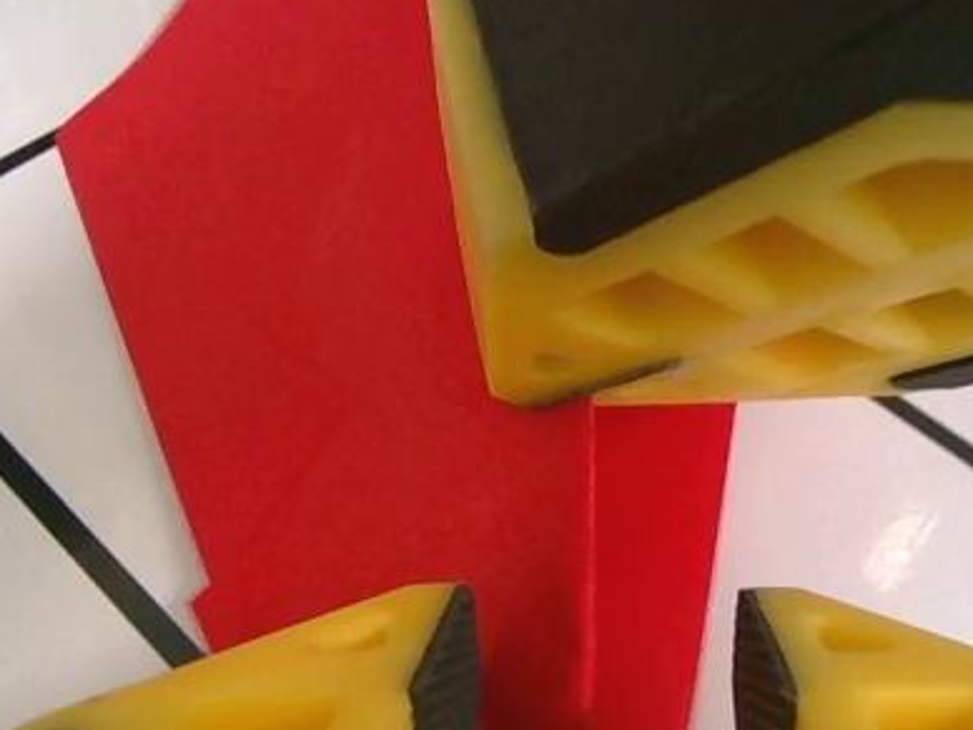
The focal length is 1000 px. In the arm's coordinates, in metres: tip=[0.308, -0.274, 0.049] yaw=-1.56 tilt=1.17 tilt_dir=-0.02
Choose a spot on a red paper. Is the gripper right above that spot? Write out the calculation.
Red paper: pixel (282, 460)
Spot straight below the gripper: (607, 633)
Gap right in the image ~ -0.043 m
Gap up in the image ~ 0.034 m
Image right, in the arm's axes = (cos(yaw), sin(yaw)) = (cos(-1.56), sin(-1.56)) = (0.011, -1.000)
Image up, in the arm's axes = (-sin(yaw), cos(yaw)) = (1.000, 0.011)
Move = gap right * image right + gap up * image up = -0.043 * (0.011, -1.000) + 0.034 * (1.000, 0.011) = (0.034, 0.043) m
Goal = tip + move = (0.308, -0.274) + (0.034, 0.043) = (0.342, -0.231) m
Length of the move = sqrt(0.034**2 + 0.043**2) = 0.055 m
Lined up (within 0.02 m)? 0.055 >= 0.02, so no
